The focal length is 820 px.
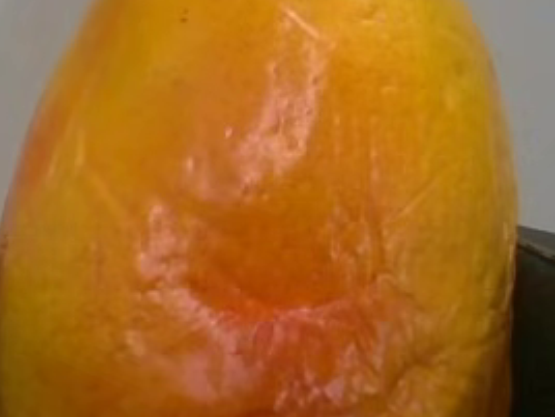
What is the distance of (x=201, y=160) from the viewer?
0.071 metres

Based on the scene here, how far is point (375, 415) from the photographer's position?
0.069 metres

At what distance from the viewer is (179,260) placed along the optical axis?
69mm

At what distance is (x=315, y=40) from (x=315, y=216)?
1.7 cm

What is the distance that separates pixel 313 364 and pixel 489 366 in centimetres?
1.9

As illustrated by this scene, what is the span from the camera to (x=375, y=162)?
0.074 metres

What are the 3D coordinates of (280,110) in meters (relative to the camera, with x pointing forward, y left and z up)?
(0.073, 0.000, 0.009)

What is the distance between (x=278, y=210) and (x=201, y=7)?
0.068 ft

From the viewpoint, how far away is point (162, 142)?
72mm

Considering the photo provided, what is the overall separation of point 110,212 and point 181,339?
1.3 cm

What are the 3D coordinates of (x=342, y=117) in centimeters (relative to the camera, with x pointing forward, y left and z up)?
(7.4, -0.6, 0.8)

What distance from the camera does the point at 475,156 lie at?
0.257ft

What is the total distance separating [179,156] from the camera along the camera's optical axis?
71 mm

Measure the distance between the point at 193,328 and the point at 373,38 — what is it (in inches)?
1.24

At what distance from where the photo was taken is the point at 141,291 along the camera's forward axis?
6.8cm

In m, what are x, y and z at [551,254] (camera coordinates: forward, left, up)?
(0.081, -0.025, -0.004)

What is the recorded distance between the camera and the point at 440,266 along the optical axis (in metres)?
0.074
